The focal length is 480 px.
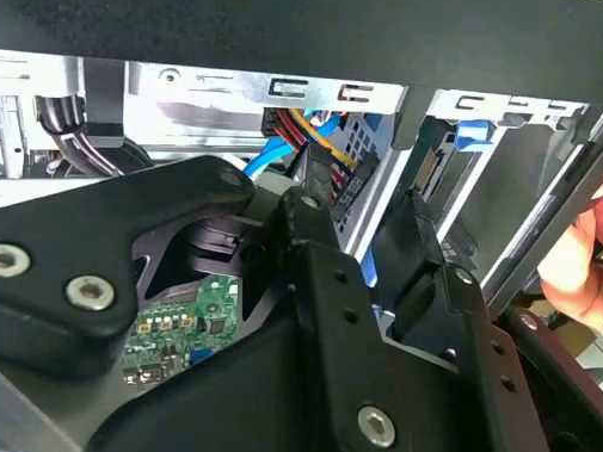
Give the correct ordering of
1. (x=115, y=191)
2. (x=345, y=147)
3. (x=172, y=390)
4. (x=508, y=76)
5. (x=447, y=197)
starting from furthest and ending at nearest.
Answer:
(x=345, y=147), (x=447, y=197), (x=508, y=76), (x=115, y=191), (x=172, y=390)

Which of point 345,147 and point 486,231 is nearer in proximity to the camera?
point 345,147

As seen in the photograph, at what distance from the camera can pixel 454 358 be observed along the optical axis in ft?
0.324

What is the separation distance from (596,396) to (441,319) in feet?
0.118

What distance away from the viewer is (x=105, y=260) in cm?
7.7

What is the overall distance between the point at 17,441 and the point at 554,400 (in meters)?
0.101

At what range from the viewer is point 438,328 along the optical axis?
0.359 ft

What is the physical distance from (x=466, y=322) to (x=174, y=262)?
0.067 m

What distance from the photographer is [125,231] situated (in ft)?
0.276

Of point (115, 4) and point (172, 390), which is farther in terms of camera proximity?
point (115, 4)

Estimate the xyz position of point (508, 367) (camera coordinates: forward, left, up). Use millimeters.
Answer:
(91, -40, -28)

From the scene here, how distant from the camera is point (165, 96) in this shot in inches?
4.98

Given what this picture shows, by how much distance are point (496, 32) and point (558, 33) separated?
1.03 inches

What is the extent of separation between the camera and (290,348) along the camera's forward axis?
0.081 m

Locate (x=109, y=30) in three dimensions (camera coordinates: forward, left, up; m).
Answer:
(0.106, 0.043, 0.044)

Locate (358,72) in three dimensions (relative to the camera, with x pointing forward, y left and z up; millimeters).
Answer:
(135, -17, 45)

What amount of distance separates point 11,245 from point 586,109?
0.210 m

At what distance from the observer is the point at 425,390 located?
0.278ft

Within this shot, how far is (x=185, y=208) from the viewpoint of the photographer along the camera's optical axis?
9.8cm

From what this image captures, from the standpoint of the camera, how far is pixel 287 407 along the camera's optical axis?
0.234 ft

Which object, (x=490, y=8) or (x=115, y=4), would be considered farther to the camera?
(x=490, y=8)

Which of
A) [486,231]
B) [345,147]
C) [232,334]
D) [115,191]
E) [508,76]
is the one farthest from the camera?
[232,334]

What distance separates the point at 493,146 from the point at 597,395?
0.118 meters
